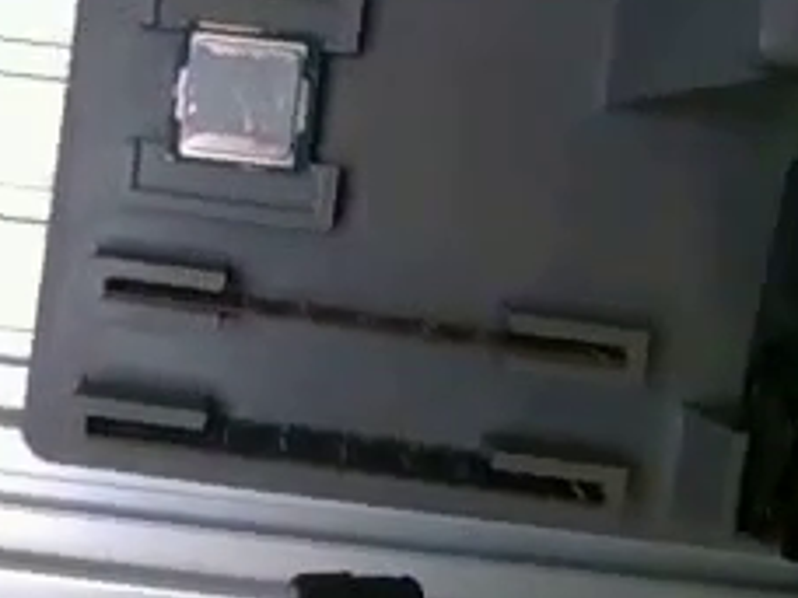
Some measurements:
- Not the length, the width: how wide is the square silver processor chip (centimetres)?
- ~3.5 centimetres
